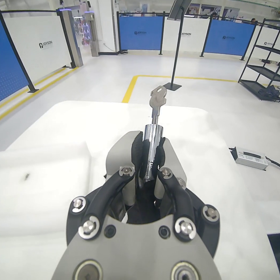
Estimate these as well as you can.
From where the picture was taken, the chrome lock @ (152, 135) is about 0.1 m away.
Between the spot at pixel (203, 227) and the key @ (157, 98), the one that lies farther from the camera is the key @ (157, 98).
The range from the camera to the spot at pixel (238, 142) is 1.3 m.
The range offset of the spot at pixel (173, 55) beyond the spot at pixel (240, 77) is 1.6 m.
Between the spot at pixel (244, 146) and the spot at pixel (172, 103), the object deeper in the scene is the spot at pixel (172, 103).
